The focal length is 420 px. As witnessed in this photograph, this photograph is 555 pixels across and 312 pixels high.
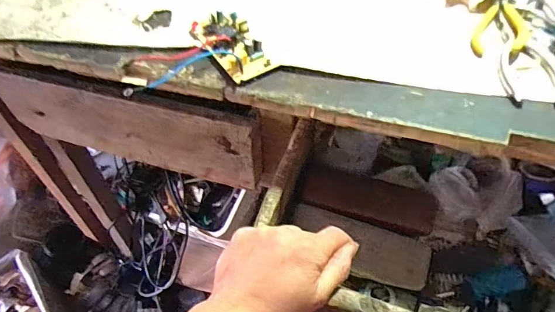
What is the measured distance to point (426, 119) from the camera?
1.228ft

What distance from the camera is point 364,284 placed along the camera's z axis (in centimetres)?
46.6

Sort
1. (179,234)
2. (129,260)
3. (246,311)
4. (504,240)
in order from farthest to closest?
1. (129,260)
2. (179,234)
3. (504,240)
4. (246,311)

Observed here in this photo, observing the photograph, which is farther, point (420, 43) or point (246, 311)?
point (420, 43)

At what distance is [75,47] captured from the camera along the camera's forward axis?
438 mm

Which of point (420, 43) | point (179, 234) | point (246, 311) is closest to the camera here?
point (246, 311)

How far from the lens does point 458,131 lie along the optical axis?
369mm

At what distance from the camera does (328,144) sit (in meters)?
0.515

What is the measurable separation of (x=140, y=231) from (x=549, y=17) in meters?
0.890

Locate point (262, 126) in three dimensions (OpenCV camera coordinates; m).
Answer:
(-0.019, -0.036, 0.519)

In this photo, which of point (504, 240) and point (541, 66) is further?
point (504, 240)

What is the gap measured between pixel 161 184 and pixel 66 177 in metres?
0.224

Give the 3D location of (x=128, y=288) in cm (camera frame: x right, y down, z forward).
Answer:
(-37.7, 33.5, 99.8)

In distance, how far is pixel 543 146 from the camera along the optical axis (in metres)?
0.363

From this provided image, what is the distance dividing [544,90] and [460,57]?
75 millimetres

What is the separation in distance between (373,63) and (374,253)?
20.0cm

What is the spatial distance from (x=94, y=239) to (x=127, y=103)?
770 mm

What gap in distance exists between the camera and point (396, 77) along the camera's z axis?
418 millimetres

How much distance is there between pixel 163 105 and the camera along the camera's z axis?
0.480 m

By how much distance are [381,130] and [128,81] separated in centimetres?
26.0

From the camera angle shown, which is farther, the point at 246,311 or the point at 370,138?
the point at 370,138

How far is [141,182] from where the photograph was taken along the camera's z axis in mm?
969

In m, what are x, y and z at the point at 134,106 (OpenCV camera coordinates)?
(-0.174, -0.059, 0.493)
